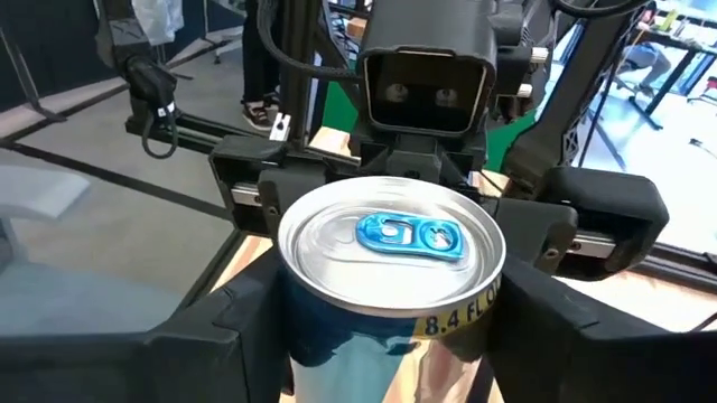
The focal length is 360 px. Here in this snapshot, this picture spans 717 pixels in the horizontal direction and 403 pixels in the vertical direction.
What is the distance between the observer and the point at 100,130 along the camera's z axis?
2.08m

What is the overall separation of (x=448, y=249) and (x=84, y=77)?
10.212 ft

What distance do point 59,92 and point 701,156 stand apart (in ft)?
16.45

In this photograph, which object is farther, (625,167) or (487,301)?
(625,167)

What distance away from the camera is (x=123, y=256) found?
1433 mm

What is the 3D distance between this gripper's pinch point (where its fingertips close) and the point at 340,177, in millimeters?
61

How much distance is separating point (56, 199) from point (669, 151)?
4104 mm

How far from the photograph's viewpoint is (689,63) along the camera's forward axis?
10.997 feet

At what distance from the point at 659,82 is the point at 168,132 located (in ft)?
14.74

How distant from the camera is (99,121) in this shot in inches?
84.81

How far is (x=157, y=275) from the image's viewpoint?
138.6 centimetres

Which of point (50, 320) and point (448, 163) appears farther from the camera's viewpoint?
point (50, 320)

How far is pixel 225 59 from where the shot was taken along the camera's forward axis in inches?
123.86

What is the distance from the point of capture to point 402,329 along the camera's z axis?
2.81 inches

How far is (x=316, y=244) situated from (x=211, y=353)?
0.04m

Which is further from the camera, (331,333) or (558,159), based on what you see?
(558,159)

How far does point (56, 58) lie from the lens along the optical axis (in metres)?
2.24

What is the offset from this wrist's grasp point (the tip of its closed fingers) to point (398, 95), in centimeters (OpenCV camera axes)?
(0.6, -5.9, 3.7)

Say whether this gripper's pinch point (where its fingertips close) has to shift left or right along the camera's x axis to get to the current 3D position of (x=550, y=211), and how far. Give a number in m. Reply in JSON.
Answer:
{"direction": "right", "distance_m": 0.059}

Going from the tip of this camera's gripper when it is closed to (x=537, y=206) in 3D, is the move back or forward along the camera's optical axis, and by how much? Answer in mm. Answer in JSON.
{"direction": "forward", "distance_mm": 23}

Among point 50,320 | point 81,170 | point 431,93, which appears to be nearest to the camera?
point 431,93

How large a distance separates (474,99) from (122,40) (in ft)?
1.94

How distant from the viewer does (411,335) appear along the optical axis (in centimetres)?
7.2

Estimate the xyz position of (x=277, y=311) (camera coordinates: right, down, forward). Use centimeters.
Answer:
(-1.7, 2.4, 7.8)

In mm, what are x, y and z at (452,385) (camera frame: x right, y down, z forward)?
(22, 44, 84)

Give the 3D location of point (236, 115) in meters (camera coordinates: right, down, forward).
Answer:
(-0.795, -0.543, 2.404)

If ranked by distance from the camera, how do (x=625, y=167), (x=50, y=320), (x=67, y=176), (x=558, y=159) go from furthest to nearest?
(x=625, y=167) → (x=67, y=176) → (x=50, y=320) → (x=558, y=159)
